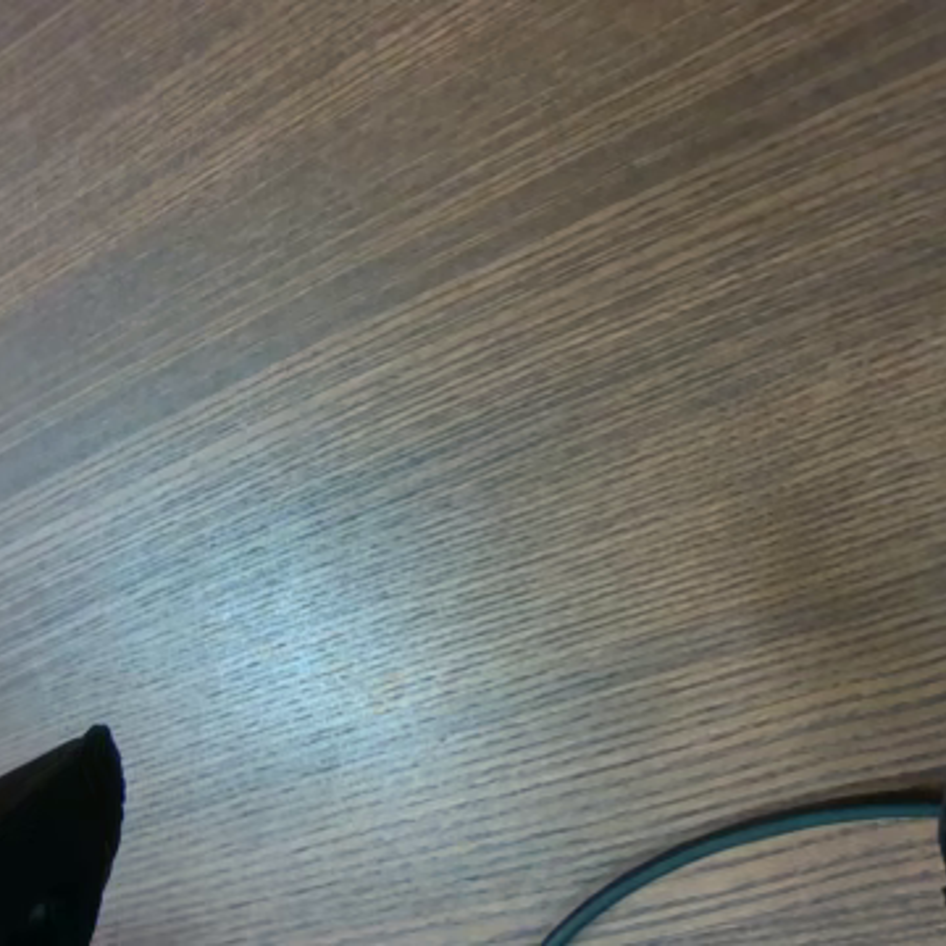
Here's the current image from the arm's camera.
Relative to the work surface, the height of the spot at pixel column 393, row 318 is 0 millimetres.
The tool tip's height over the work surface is 89 millimetres.
